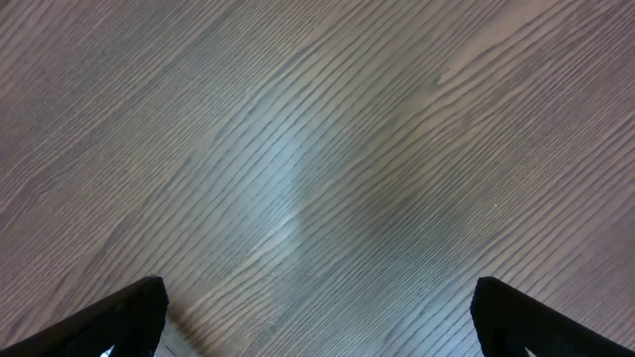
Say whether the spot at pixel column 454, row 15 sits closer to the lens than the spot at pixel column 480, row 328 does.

no

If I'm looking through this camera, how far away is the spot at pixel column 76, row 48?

34.5 centimeters

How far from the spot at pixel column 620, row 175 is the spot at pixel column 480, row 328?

37.1 centimeters

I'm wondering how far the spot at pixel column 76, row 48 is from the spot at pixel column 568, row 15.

52.2 centimeters

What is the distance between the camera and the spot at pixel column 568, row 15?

33.2 centimeters

